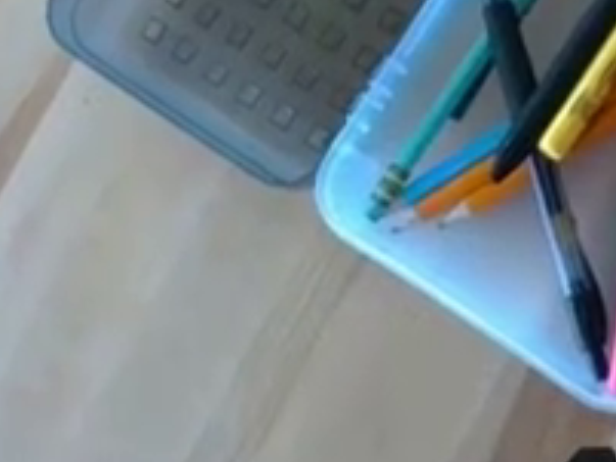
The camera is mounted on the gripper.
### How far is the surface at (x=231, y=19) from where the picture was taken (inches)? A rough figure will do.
16 in

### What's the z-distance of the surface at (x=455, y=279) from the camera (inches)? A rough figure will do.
13 in

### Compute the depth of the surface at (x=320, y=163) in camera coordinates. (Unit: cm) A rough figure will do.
38 cm

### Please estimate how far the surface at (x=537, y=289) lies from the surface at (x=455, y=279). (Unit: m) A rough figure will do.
0.03 m

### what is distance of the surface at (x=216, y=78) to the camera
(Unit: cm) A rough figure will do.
41 cm

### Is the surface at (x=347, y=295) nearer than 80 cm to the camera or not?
Yes

